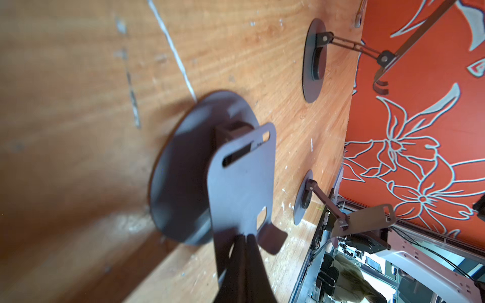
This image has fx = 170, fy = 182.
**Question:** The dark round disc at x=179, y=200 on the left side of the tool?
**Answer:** Yes

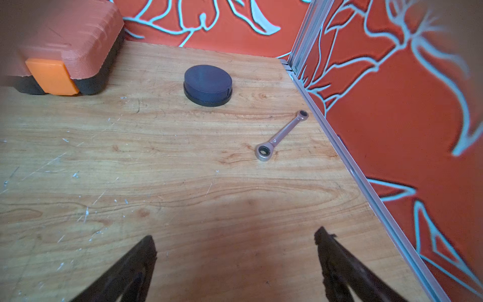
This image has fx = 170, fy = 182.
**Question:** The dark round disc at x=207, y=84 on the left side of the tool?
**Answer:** Yes

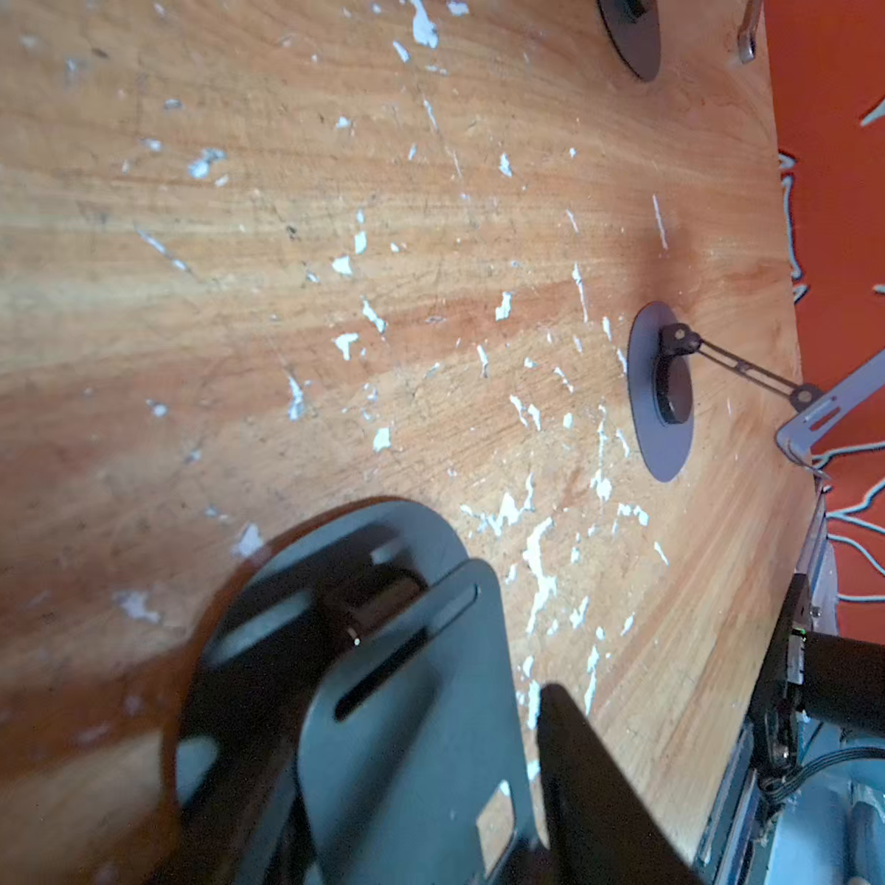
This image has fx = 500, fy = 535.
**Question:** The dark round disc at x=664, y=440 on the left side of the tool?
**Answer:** No

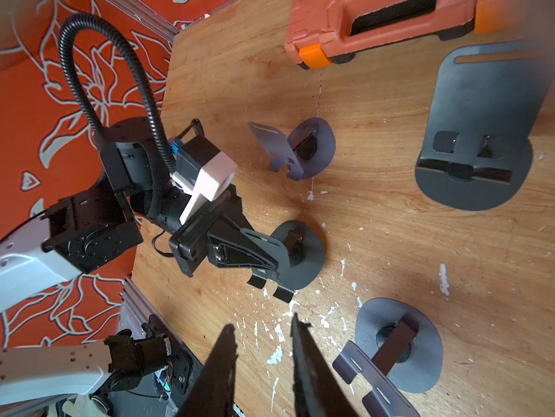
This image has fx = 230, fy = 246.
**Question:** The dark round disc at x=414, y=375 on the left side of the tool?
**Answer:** No

